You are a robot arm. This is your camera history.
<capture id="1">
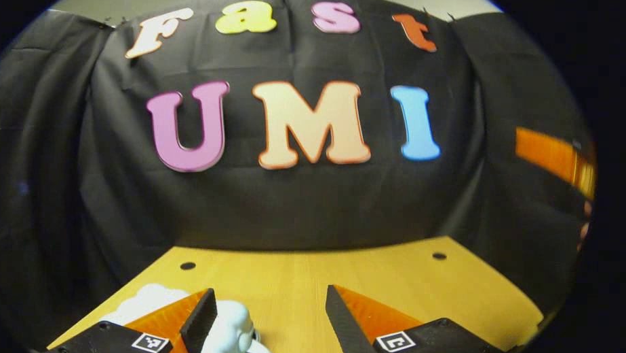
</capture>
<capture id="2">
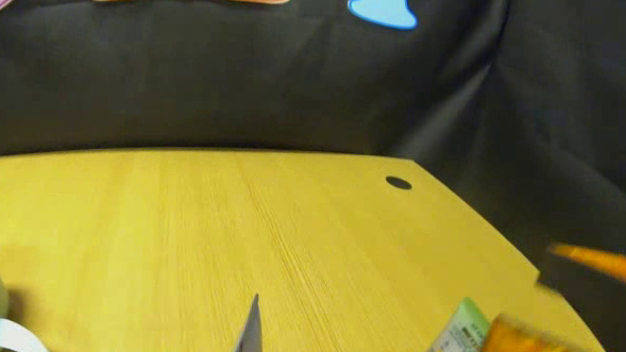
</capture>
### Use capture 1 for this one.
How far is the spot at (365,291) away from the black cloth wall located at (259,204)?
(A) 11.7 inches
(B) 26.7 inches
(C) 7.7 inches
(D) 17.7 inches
D

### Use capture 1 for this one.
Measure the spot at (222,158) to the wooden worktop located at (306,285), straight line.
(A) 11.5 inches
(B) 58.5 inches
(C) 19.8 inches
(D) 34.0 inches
C

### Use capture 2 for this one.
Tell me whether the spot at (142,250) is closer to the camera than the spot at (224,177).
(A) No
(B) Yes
B

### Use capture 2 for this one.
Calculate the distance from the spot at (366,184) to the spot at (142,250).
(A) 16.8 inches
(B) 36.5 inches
A

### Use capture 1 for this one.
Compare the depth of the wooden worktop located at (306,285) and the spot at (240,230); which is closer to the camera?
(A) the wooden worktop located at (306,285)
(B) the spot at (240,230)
A

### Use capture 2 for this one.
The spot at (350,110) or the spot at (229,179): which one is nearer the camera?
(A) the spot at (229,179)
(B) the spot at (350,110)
A

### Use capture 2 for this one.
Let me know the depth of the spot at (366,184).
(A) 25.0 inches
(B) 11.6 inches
A

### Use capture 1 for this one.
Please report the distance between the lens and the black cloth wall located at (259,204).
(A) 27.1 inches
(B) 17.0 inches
A

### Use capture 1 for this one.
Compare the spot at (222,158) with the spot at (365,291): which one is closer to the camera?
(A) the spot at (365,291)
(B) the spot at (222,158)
A

